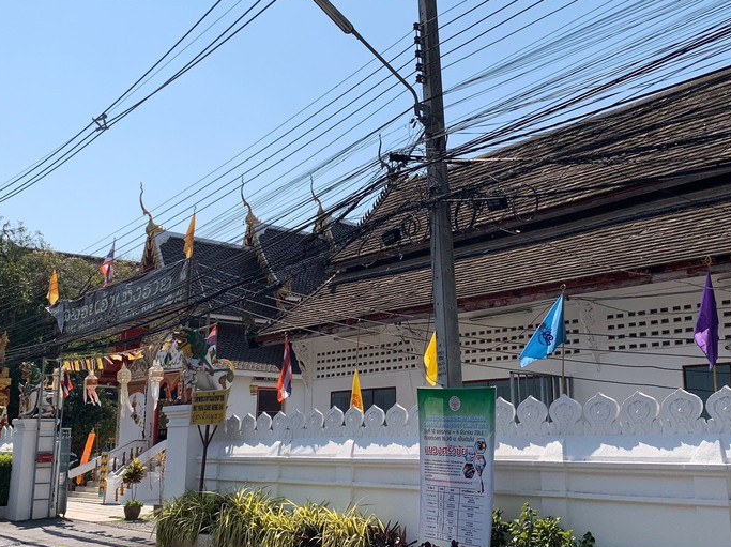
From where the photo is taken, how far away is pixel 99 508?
24.2 meters

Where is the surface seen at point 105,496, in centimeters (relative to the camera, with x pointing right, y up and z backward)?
(-745, -638, -2608)

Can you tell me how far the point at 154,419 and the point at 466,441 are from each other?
20.4 metres

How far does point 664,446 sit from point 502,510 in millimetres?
2252

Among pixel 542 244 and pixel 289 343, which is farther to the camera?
pixel 289 343

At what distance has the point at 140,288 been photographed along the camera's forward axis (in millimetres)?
27106

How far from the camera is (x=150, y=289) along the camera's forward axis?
87.2 ft

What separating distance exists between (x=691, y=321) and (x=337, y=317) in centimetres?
718

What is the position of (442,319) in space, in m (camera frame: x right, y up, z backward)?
(0.85, -0.51, -9.71)

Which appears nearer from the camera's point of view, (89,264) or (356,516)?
(356,516)

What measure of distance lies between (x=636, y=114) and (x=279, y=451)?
8.16 meters

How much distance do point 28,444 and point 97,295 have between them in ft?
26.9

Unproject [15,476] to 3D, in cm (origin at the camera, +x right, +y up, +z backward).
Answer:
(-833, -484, -2177)

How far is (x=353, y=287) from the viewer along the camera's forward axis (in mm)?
18793

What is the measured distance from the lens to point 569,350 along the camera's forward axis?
13.5m

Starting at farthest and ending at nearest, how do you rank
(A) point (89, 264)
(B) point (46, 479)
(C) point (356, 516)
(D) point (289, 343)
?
1. (A) point (89, 264)
2. (B) point (46, 479)
3. (D) point (289, 343)
4. (C) point (356, 516)

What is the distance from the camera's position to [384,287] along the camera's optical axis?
17581mm

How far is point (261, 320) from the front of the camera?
2580 centimetres

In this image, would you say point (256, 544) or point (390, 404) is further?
point (390, 404)

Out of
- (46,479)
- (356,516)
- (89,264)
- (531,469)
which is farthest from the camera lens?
(89,264)

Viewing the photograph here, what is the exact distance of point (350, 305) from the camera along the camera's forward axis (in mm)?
17542

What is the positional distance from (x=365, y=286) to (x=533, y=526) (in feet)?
31.6

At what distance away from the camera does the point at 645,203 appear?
1436 centimetres
